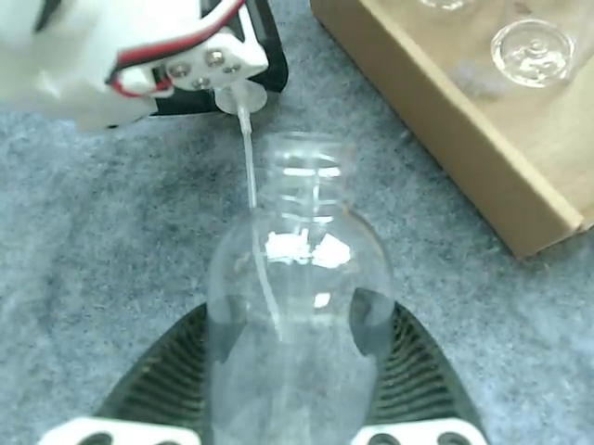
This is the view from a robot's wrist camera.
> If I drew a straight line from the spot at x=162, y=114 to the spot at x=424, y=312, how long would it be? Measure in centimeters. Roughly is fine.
around 13 centimeters
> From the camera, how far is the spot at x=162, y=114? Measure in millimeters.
around 162 millimeters
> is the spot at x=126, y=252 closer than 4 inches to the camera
no
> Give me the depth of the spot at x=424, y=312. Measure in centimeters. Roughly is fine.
around 16 centimeters
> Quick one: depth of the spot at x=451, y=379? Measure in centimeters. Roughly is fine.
around 9 centimeters
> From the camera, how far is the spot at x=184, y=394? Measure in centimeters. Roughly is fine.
around 9 centimeters
